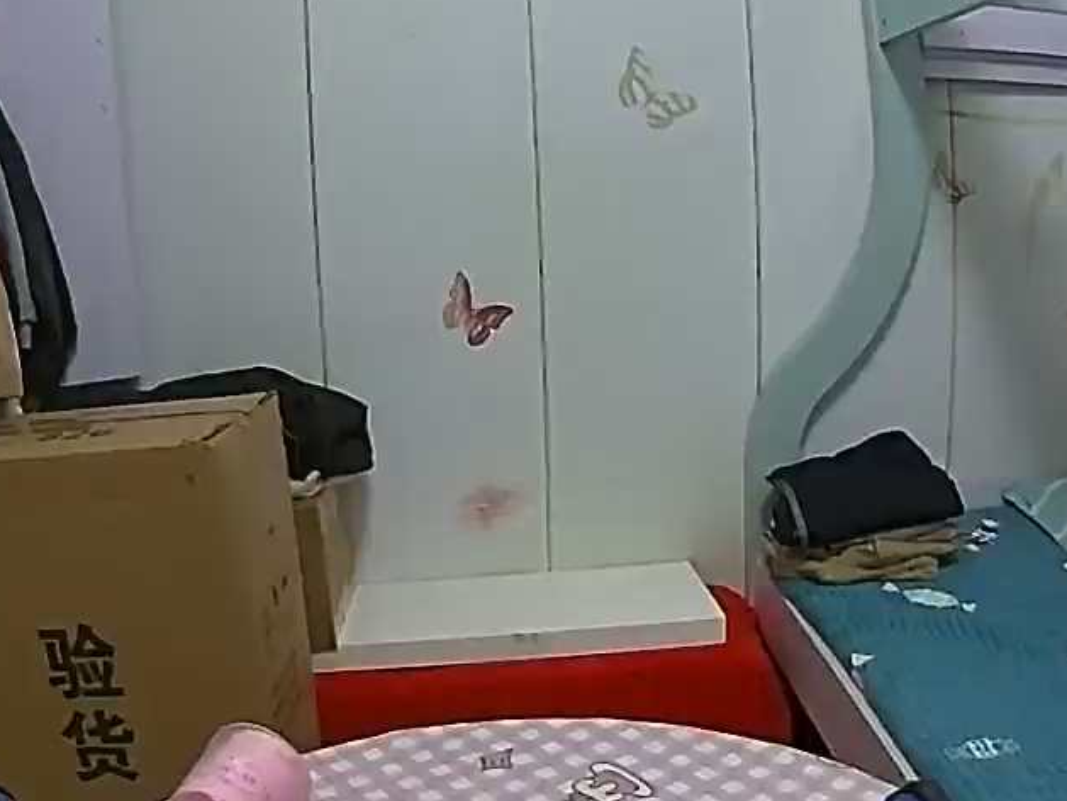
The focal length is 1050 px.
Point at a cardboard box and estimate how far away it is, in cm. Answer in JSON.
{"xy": [324, 504], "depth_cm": 169.6}
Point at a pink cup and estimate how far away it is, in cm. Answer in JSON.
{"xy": [250, 772], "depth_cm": 58.0}
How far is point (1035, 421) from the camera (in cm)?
183.6
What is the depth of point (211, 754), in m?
0.594
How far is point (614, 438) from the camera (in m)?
1.901
